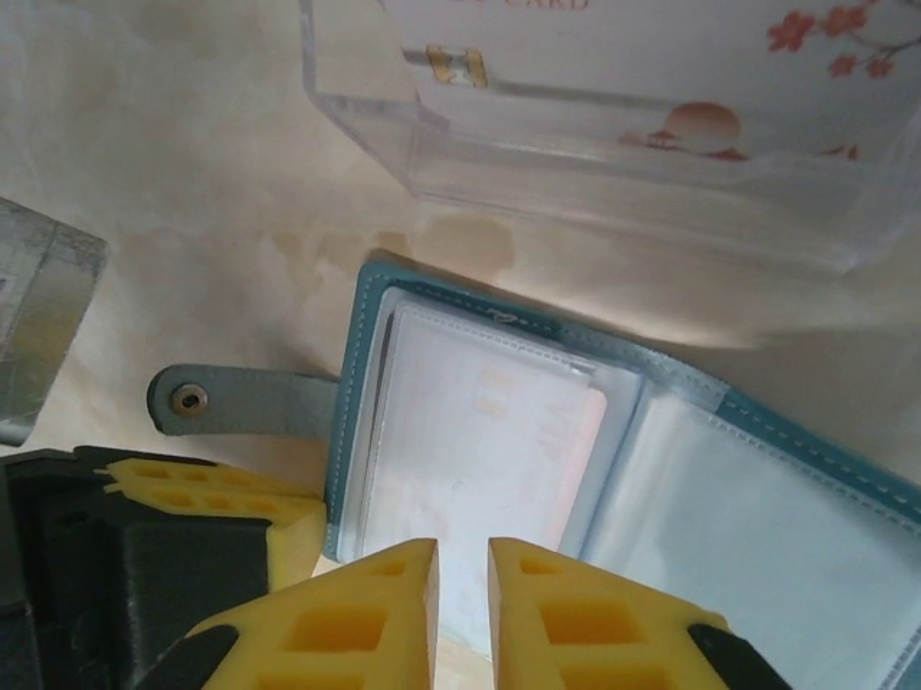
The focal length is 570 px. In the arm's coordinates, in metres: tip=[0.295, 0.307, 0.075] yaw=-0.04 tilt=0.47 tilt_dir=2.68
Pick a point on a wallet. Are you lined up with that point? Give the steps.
Wallet: pixel (494, 417)
Where the gripper would land: (551, 446)
Error right in the image ≈ -0.014 m
Error up in the image ≈ 0.005 m
Image right, in the arm's axes = (cos(yaw), sin(yaw)) = (cos(-0.04), sin(-0.04)) = (0.999, -0.040)
Image up, in the arm's axes = (-sin(yaw), cos(yaw)) = (0.040, 0.999)
Move = error right · image right + error up · image up = -0.014 · (0.999, -0.040) + 0.005 · (0.040, 0.999) = (-0.014, 0.006) m
New position = tip + move = (0.295, 0.307) + (-0.014, 0.006) = (0.281, 0.313) m
Distance to move = √((-0.014)² + 0.006²) = 0.015 m
Lined up (within 0.02 m)? 0.015 < 0.02, so yes
